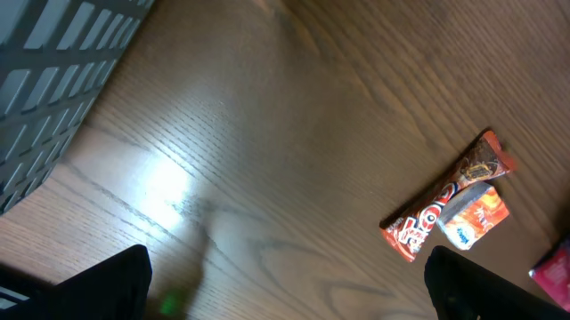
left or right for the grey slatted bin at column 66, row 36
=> left
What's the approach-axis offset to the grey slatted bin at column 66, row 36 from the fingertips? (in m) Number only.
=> 0.092
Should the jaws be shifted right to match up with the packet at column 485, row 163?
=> yep
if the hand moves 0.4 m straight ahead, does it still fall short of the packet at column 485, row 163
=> nope
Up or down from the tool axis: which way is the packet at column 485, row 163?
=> down
